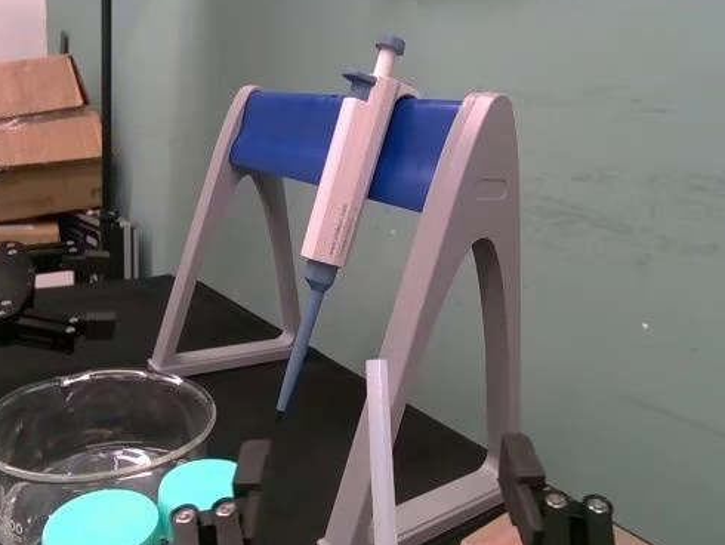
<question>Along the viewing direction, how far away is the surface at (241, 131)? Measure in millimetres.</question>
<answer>514 millimetres</answer>
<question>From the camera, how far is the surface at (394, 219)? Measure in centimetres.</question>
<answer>91.5 centimetres</answer>
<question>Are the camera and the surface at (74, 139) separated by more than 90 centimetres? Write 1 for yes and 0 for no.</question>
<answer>1</answer>
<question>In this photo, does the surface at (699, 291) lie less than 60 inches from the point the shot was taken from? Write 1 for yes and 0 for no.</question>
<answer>1</answer>
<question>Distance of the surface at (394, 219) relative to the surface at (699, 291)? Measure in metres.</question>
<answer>0.443 metres</answer>
